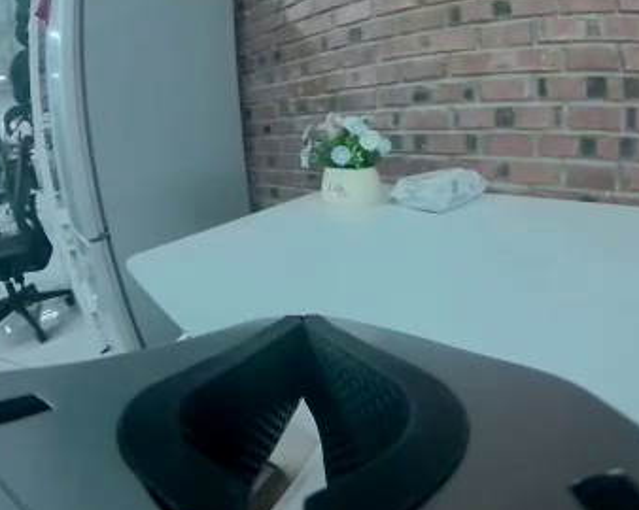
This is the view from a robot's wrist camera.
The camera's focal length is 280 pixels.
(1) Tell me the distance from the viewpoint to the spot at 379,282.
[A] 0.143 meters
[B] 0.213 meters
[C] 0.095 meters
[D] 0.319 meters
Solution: [D] 0.319 meters
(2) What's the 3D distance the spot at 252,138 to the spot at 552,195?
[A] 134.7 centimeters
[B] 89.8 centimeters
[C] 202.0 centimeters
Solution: [B] 89.8 centimeters
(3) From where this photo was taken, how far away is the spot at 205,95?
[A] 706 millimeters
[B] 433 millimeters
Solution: [A] 706 millimeters
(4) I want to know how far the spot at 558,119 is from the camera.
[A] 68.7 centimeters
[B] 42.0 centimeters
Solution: [B] 42.0 centimeters
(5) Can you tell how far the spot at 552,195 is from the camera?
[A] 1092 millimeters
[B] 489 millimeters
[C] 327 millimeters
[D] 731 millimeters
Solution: [B] 489 millimeters
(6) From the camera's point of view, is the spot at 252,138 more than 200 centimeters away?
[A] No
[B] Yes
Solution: [A] No
